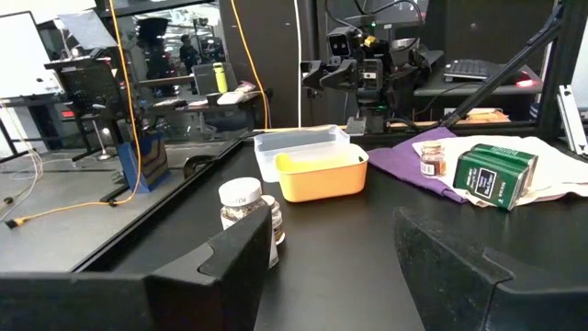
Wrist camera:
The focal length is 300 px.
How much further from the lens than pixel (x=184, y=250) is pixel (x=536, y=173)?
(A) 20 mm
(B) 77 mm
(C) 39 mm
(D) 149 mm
(B)

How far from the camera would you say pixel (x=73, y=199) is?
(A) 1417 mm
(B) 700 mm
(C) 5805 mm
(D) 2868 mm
(D)

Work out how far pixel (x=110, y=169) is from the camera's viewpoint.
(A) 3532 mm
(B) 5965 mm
(A)

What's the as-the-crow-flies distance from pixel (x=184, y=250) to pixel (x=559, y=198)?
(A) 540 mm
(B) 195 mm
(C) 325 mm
(A)

